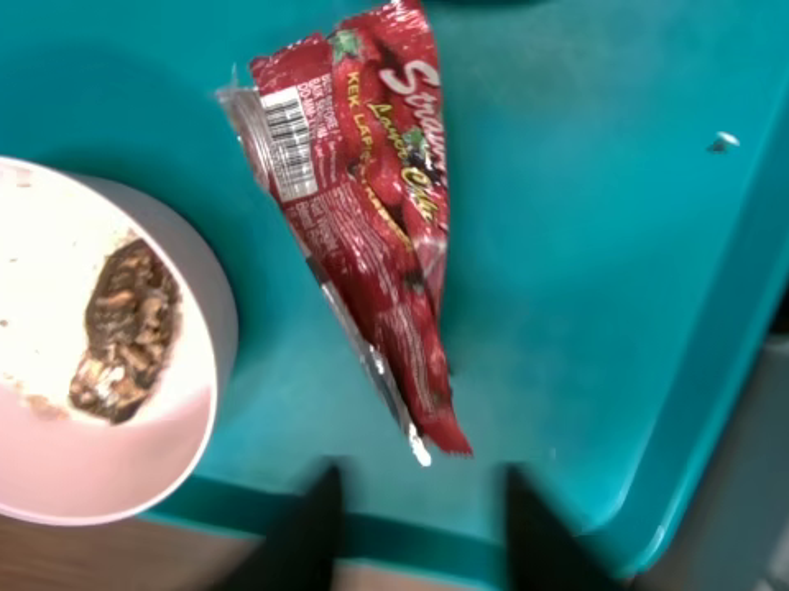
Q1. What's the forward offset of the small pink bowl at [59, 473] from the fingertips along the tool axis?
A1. 0.072 m along the approach axis.

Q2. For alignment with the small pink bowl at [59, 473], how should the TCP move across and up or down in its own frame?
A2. It's 0.132 m to the left and 0.069 m down in the gripper's frame.

